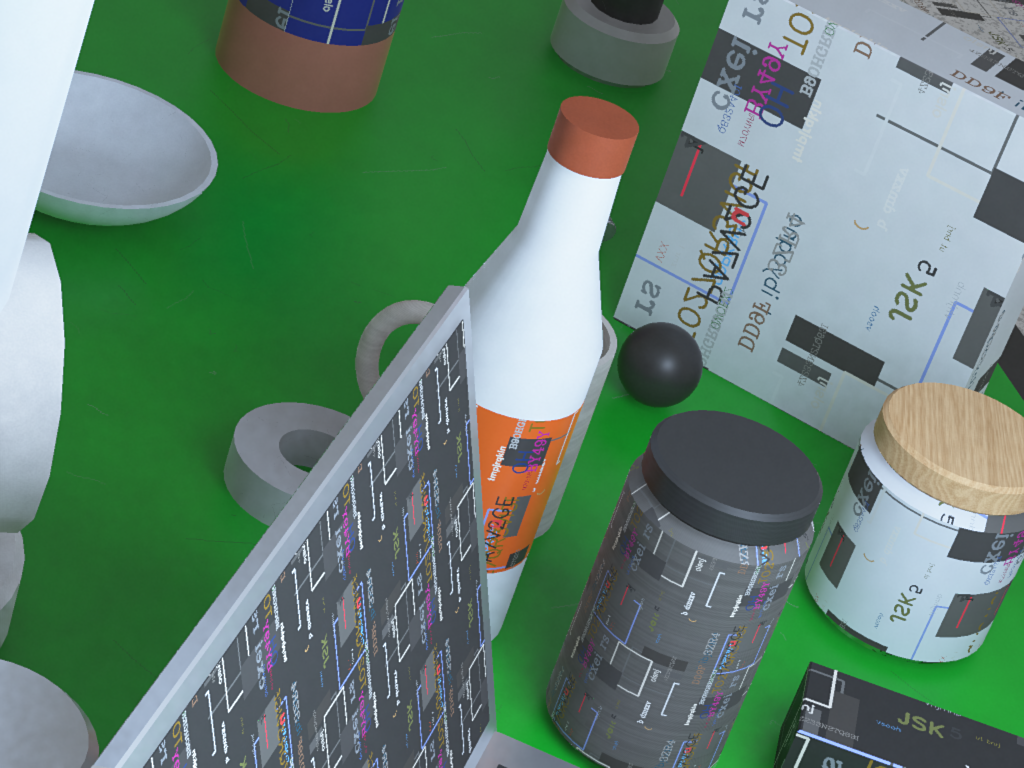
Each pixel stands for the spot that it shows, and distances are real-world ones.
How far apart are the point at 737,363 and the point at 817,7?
0.181 m

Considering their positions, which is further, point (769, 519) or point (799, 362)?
point (799, 362)

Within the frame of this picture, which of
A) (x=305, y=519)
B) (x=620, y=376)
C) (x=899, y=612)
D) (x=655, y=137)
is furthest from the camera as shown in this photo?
(x=655, y=137)

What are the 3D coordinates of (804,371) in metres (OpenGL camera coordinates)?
(0.138, 0.006, -1.361)

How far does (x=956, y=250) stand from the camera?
1.300 meters

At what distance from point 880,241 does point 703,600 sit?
0.311 meters

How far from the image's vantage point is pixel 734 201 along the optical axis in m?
1.345

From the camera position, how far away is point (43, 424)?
3.240 feet

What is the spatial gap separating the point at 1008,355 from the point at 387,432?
188.1 centimetres

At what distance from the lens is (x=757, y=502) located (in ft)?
3.446

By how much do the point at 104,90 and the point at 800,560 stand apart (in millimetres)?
490

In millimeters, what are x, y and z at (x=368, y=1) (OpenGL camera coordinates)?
(-73, 194, -1460)

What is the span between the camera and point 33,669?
3.501ft

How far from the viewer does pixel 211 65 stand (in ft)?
4.914

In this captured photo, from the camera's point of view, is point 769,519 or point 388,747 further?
point 769,519

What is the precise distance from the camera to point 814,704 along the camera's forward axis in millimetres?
1124

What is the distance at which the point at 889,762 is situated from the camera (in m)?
1.108
